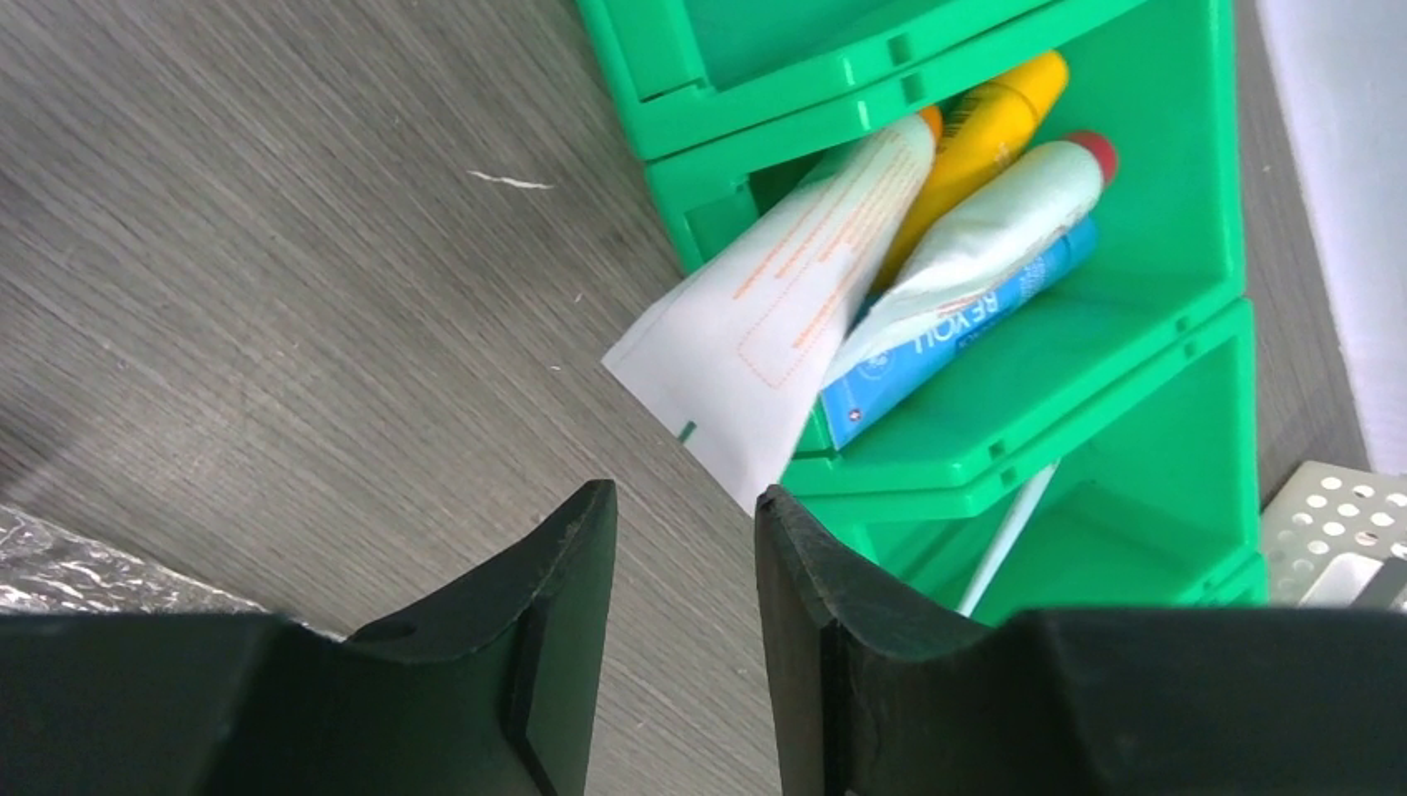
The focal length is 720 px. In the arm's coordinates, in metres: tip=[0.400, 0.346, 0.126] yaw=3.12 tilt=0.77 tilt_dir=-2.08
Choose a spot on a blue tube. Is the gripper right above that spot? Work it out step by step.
Blue tube: at (886, 377)
Going straight down, the gripper lands at: (552, 401)
Error right in the picture ≈ 0.103 m
Error up in the picture ≈ 0.008 m
Picture right, in the arm's axes = (cos(yaw), sin(yaw)) = (cos(3.12), sin(3.12)) = (-1.000, 0.022)
Picture up, in the arm's axes = (-sin(yaw), cos(yaw)) = (-0.022, -1.000)
Move = error right · picture right + error up · picture up = 0.103 · (-1.000, 0.022) + 0.008 · (-0.022, -1.000) = (-0.103, -0.006) m
New position = tip + move = (0.400, 0.346) + (-0.103, -0.006) = (0.297, 0.340) m
Length of the move = √((-0.103)² + (-0.006)²) = 0.103 m
Lined up (within 0.02 m)? 0.103 ≥ 0.02, so no
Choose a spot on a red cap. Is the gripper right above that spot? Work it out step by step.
Red cap: at (1087, 136)
Going straight down, the gripper lands at: (552, 401)
Error right in the picture ≈ 0.188 m
Error up in the picture ≈ 0.092 m
Picture right, in the arm's axes = (cos(yaw), sin(yaw)) = (cos(3.12), sin(3.12)) = (-1.000, 0.022)
Picture up, in the arm's axes = (-sin(yaw), cos(yaw)) = (-0.022, -1.000)
Move = error right · picture right + error up · picture up = 0.188 · (-1.000, 0.022) + 0.092 · (-0.022, -1.000) = (-0.190, -0.088) m
New position = tip + move = (0.400, 0.346) + (-0.190, -0.088) = (0.210, 0.258) m
Length of the move = √((-0.190)² + (-0.088)²) = 0.209 m
Lined up (within 0.02 m)? 0.209 ≥ 0.02, so no
